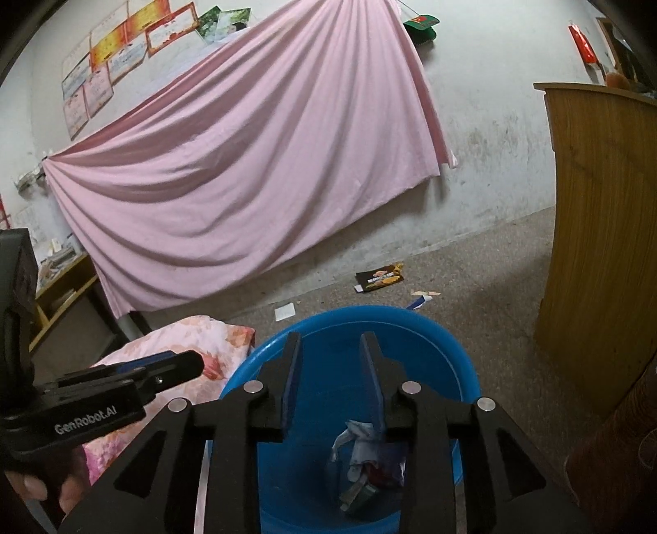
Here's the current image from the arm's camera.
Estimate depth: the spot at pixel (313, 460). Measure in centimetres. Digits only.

33.0

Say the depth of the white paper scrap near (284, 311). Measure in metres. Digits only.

1.154

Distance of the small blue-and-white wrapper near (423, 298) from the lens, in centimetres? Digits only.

93.3

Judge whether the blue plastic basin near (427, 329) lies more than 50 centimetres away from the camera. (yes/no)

no

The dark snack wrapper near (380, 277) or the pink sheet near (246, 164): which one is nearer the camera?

pink sheet

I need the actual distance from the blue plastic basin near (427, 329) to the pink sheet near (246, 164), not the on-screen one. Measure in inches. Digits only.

35.2

